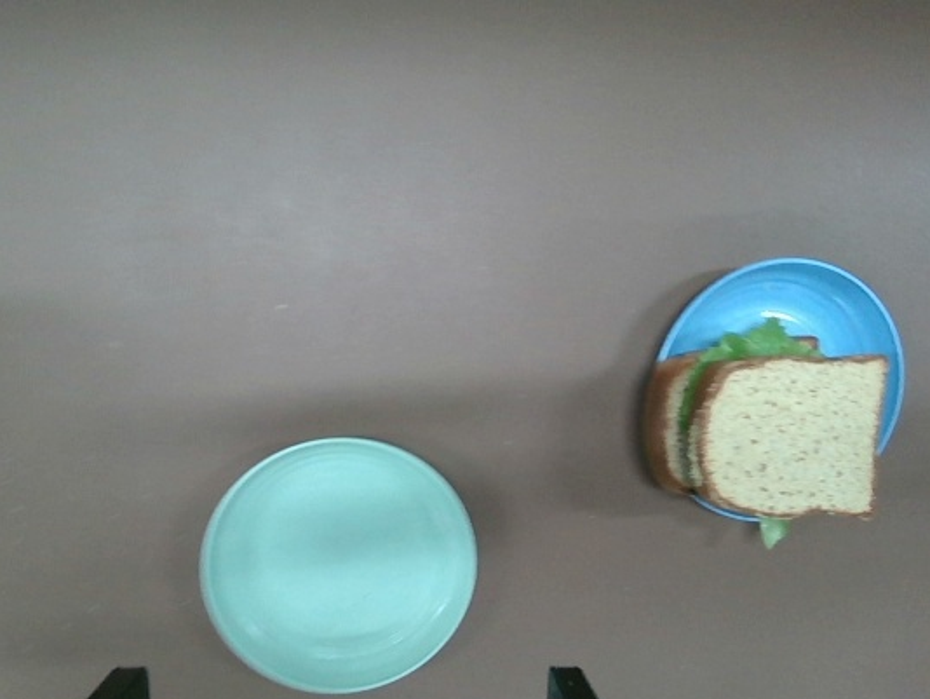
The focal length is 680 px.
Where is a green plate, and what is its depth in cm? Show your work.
Pixel: (340, 558)
Opposite edges: (201, 565), (476, 565)
Size in pixels = 476 - 201 = 275 px
Physical size ~ 20.3 cm
Distance from the camera = focal length * physical size / size in pixels = 680 * 20.3 / 275 = 50.2 cm
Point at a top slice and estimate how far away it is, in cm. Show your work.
Pixel: (784, 431)
Opposite edges: (789, 357), (791, 516)
Size in pixels = sqrt((791 - 789)**2 + (516 - 357)**2) = 159 px
Physical size ~ 10.7 cm
Distance from the camera = focal length * physical size / size in pixels = 680 * 10.7 / 159 = 45.8 cm
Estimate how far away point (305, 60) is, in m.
0.453
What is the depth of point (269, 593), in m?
0.513
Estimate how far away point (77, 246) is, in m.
0.462
